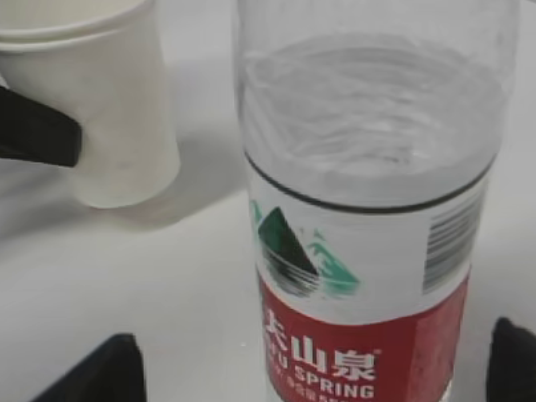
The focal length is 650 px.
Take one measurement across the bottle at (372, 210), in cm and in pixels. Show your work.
Physical size ≈ 5.7 cm
Edge pixels: (250, 210), (482, 210)
Size in the image = 482 - 250 = 232 px
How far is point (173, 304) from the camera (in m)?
0.291
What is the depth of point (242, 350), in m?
0.270
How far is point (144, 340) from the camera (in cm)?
27.7
